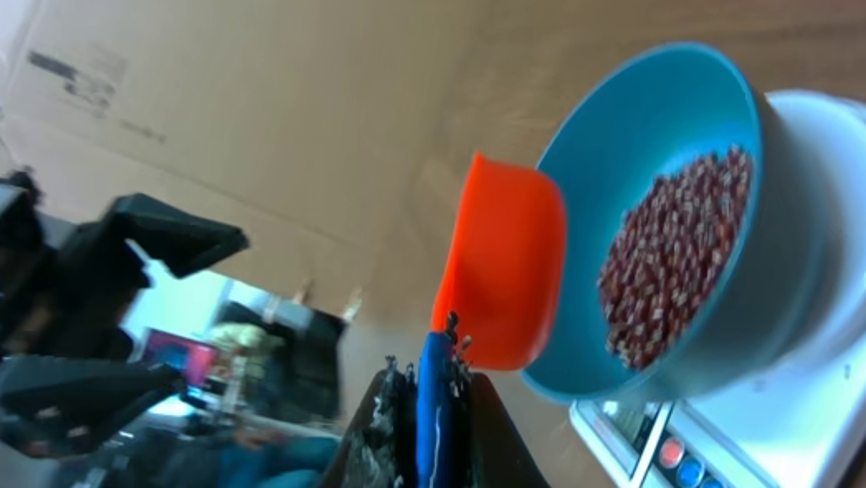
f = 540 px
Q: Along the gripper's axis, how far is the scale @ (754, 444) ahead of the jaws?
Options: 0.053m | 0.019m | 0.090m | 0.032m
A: 0.090m
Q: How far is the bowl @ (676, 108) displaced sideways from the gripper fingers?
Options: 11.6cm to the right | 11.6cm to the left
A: 11.6cm to the right
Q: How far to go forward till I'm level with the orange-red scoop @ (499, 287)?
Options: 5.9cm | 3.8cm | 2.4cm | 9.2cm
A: 3.8cm
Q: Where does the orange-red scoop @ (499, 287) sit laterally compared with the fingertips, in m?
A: 0.012m to the right.
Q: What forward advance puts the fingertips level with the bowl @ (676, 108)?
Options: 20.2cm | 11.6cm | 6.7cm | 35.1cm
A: 20.2cm
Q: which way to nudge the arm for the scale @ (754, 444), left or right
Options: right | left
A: right
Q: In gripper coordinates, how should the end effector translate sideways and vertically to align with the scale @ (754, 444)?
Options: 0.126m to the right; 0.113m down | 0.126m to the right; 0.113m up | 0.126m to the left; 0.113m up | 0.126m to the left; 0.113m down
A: 0.126m to the right; 0.113m down
